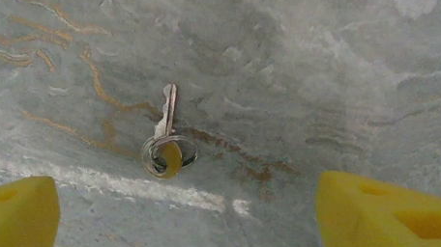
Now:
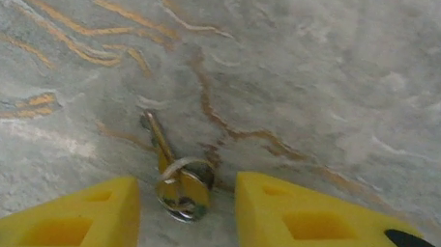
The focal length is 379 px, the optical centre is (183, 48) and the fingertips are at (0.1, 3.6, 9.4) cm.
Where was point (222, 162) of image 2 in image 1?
[116, 131]
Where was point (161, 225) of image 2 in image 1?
[78, 188]
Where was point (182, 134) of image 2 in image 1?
[83, 112]
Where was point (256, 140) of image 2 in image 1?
[139, 111]
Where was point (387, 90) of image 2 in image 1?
[229, 60]
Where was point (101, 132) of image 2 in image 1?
[24, 118]
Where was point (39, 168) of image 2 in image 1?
out of view
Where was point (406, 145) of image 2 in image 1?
[251, 102]
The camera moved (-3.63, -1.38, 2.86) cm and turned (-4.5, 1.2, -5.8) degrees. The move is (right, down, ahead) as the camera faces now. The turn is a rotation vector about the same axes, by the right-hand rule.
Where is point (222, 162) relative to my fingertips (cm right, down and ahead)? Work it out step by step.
Same point in image 1: (116, 131)
Lens distortion: small
With the camera's turn undone = (116, 131) rotated by (4.5, -1.2, 5.8) degrees = (102, 93)
Parallax in x = 102 - 222 = -120 px
Pixels from centre = 102 - 183 = -81 px
Depth = (focal length * move right - pixels from centre * move ahead) / parallax = (379 * (-3.63) - (-81) * 2.86) / (-120) = (-1375.77 - (-231.66)) / (-120) = -1144.11 / (-120) = 9.5 cm
Right of the camera = (x - centre x) * depth / focal length = (222 - 183) * 9.5 / 379 = 1.0 cm
Down from the camera = (y - centre y) * depth / focal length = (162 - 48) * 9.5 / 379 = 2.9 cm
From the fingertips = (right, down, depth) - fingertips = (1.0, 2.9, 9.5) - (0.1, 3.6, 9.4) = (0.9, -0.7, 0.1) cm
Would the fingertips close on that exact spot? yes
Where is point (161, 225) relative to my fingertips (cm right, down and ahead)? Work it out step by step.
Same point in image 1: (78, 188)
Lens distortion: small
With the camera's turn undone = (78, 188) rotated by (4.5, -1.2, 5.8) degrees = (60, 144)
Parallax in x = 60 - 161 = -101 px
Pixels from centre = 60 - 183 = -123 px
Depth = (focal length * move right - pixels from centre * move ahead) / parallax = (379 * (-3.63) - (-123) * 2.86) / (-101) = (-1375.77 - (-351.78)) / (-101) = -1023.99 / (-101) = 10.1 cm
Right of the camera = (x - centre x) * depth / focal length = (161 - 183) * 10.1 / 379 = -0.6 cm
Down from the camera = (y - centre y) * depth / focal length = (225 - 48) * 10.1 / 379 = 4.7 cm
From the fingertips = (right, down, depth) - fingertips = (-0.6, 4.7, 10.1) - (0.1, 3.6, 9.4) = (-0.7, 1.1, 0.7) cm
Would the fingertips close on that exact spot? maybe
